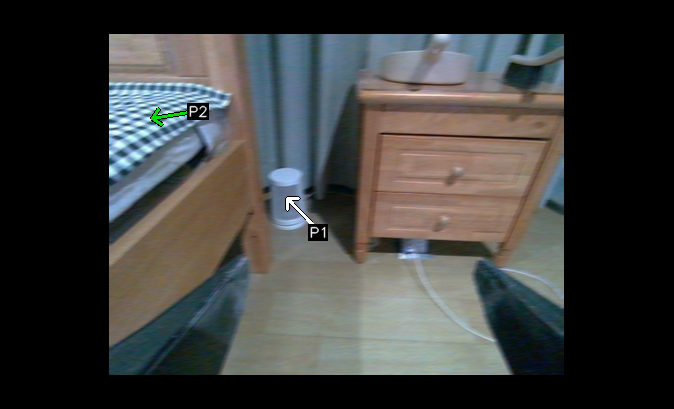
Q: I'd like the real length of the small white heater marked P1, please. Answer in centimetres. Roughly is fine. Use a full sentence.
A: The span of the small white heater marked P1 along its longest direction is 23 cm.
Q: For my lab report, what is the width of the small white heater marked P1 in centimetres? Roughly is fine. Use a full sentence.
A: From the image, the width of the small white heater marked P1 is estimated at 12 cm.
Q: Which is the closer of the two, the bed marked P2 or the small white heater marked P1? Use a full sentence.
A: Of the small white heater marked P1 and the bed marked P2, the one nearer the lens is the bed.
